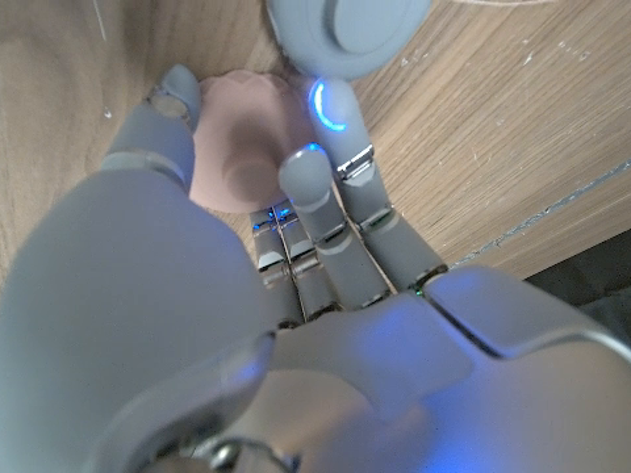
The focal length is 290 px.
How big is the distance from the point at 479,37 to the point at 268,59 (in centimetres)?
10.1

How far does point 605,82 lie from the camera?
19.6cm

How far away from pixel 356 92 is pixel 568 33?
4.36 inches

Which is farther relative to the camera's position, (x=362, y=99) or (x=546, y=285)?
(x=546, y=285)

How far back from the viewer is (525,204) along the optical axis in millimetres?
304

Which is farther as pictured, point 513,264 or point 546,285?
point 546,285

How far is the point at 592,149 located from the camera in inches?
10.01

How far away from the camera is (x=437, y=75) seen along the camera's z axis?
156mm

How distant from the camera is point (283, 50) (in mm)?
122

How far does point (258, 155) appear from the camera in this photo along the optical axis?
0.405ft

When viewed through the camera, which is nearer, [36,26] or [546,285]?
[36,26]

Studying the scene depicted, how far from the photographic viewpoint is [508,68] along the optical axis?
0.17 m

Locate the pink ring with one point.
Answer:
(232, 149)

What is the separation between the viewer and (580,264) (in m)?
0.51

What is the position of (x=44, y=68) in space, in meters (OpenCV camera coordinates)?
(-0.102, -0.058, 0.103)

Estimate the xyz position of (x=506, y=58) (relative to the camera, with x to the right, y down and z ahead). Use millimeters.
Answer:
(98, -84, 160)

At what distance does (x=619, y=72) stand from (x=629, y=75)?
1.0cm

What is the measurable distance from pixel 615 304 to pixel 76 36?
2.230ft

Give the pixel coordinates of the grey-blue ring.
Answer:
(349, 30)
